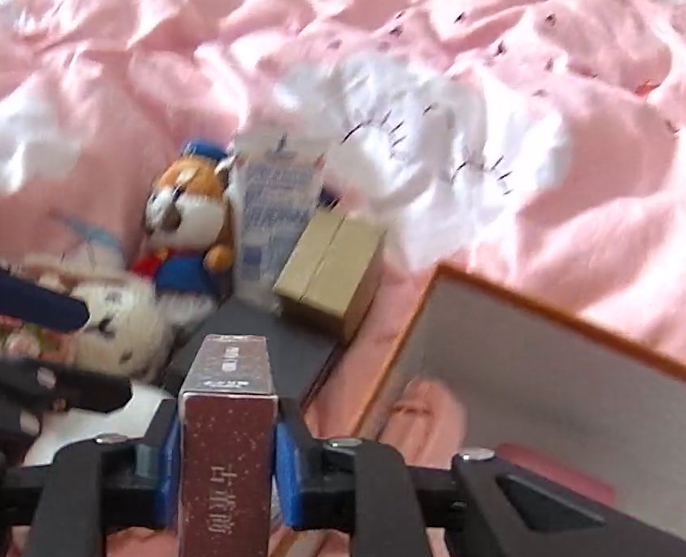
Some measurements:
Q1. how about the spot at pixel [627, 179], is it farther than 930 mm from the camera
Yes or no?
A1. No.

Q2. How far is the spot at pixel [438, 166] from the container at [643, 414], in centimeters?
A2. 23.4 cm or so.

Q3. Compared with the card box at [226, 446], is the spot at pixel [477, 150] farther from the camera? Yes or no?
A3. Yes.

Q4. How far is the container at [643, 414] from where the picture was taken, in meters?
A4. Its depth is about 0.282 m.

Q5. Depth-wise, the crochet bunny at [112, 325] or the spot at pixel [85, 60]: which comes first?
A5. the crochet bunny at [112, 325]

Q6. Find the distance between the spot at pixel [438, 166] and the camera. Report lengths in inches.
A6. I'd say 17.3 in.

